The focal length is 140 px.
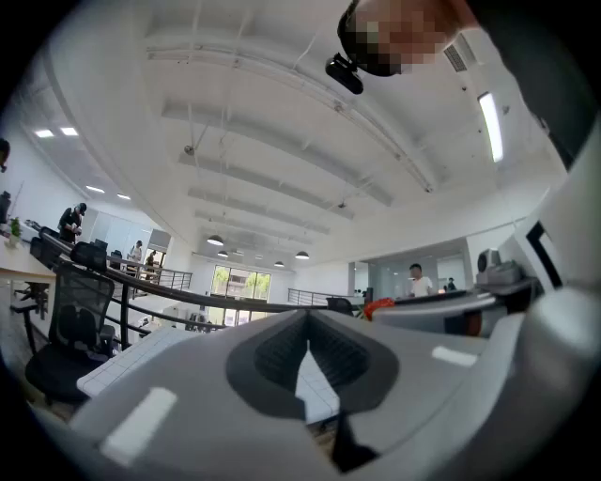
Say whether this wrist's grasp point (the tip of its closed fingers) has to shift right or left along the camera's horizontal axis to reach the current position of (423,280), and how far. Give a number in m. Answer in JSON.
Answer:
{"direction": "right", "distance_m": 2.319}

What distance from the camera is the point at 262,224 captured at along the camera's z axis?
575.4 cm

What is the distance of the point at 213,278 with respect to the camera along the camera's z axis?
225.55 inches

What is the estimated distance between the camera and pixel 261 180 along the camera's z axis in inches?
138.35

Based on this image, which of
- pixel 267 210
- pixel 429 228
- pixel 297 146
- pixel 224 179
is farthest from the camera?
pixel 267 210

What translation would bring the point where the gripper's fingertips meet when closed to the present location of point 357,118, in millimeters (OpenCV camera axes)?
(779, -1831, 1504)

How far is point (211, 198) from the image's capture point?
4155 mm

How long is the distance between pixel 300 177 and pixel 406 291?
5.09m

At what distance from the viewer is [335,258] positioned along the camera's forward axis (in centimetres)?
537.8

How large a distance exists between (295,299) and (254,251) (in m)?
3.05

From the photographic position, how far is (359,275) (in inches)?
209.90

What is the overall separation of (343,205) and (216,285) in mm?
6226

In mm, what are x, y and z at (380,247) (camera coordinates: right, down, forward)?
(2402, 226, 4068)

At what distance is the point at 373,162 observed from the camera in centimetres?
256.4

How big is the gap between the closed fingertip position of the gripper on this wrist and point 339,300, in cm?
137.3

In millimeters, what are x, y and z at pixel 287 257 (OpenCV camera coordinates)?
(-822, 933, 7392)

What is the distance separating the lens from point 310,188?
379.3cm

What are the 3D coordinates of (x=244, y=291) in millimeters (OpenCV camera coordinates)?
(-2673, 2345, 5954)

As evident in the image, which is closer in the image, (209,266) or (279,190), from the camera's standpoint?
(279,190)

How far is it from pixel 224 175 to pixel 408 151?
159.79 inches

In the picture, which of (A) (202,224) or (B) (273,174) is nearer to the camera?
(B) (273,174)

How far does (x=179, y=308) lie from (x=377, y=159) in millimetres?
9033

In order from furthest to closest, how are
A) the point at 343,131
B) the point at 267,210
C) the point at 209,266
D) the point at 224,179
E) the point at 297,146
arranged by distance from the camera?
the point at 209,266
the point at 267,210
the point at 224,179
the point at 297,146
the point at 343,131

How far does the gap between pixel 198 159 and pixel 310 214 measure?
12.607ft

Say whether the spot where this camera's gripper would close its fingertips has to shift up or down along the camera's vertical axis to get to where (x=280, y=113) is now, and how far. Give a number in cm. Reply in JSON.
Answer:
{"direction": "up", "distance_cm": 212.7}

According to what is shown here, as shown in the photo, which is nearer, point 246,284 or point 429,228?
point 429,228

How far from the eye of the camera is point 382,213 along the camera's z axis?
13.876 ft
